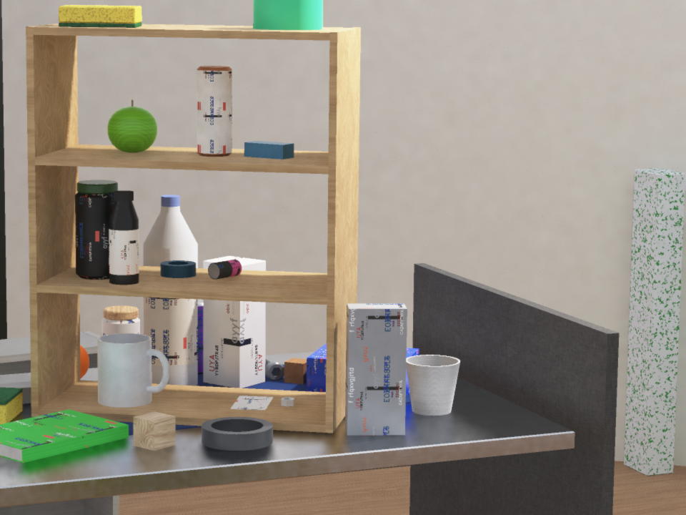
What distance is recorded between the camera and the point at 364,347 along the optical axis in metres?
2.721

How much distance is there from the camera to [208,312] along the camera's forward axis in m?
3.041

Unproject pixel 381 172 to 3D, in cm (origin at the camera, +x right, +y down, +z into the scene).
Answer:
(12.8, -27.8, 609.1)

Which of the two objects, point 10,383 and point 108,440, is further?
point 10,383

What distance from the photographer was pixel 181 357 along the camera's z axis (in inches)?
118.38

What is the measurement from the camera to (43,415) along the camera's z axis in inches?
108.75

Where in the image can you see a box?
[376,369]

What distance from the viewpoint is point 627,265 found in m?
5.938

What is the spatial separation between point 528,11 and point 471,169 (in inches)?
21.18

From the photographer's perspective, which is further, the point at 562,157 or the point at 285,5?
the point at 562,157

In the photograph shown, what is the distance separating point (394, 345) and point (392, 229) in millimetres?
3395

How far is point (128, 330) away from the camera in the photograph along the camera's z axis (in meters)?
3.115

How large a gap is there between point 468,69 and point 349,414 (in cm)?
336.4

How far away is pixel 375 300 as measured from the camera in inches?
242.60

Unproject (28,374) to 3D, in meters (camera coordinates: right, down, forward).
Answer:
(-0.528, 0.196, 3.120)

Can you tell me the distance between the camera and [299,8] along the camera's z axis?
8.937 feet

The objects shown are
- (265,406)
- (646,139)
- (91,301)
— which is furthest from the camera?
(91,301)

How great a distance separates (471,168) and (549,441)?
129.80 inches
